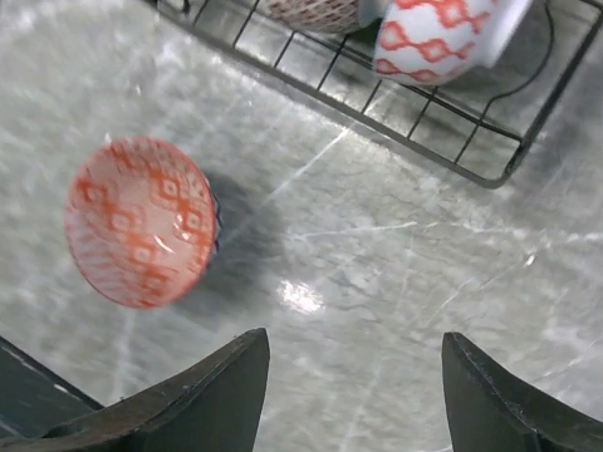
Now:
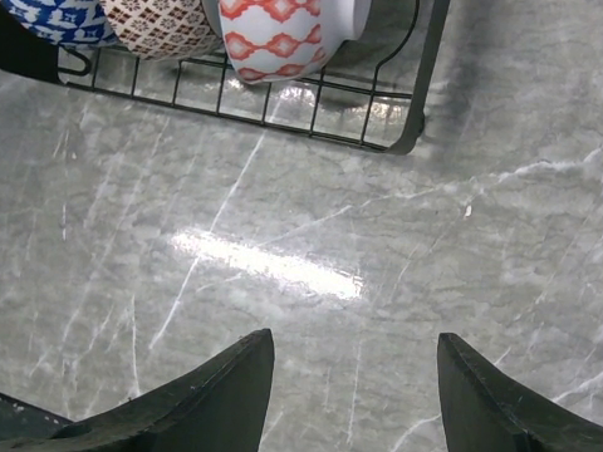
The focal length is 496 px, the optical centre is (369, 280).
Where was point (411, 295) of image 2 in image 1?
[449, 326]
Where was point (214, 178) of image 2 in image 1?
[282, 156]
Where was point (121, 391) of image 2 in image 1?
[105, 342]
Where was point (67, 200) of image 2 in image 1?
[113, 131]
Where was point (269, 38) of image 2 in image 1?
[426, 39]
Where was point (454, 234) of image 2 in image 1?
[509, 278]
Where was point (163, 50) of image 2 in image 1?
[300, 16]
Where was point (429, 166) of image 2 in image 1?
[504, 207]
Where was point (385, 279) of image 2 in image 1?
[427, 303]
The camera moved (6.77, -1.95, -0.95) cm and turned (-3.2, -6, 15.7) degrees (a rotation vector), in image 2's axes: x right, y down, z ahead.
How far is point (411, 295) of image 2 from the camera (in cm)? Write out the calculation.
In image 1: (449, 326)
Lens distortion: small
Corrected for the turn = (449, 326) rotated by (3.2, 6, -15.7) degrees = (508, 268)
Disparity in x = 508 - 411 = 97 px
Pixels from centre = 508 - 369 = 139 px
Depth = (focal length × move right - pixels from centre × move ahead) / disparity = (496 × 6.77 - 139 × (-0.95)) / 97 = (3357.92 - (-132.05)) / 97 = 3489.97 / 97 = 36.0 cm
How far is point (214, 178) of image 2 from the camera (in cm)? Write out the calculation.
In image 1: (282, 156)
Lens distortion: small
Corrected for the turn = (282, 156) rotated by (3.2, 6, -15.7) degrees = (299, 150)
Disparity in x = 299 - 214 = 85 px
Pixels from centre = 299 - 369 = -70 px
Depth = (focal length × move right - pixels from centre × move ahead) / disparity = (496 × 6.77 - (-70) × (-0.95)) / 85 = (3357.92 - 66.5) / 85 = 3291.42 / 85 = 38.7 cm
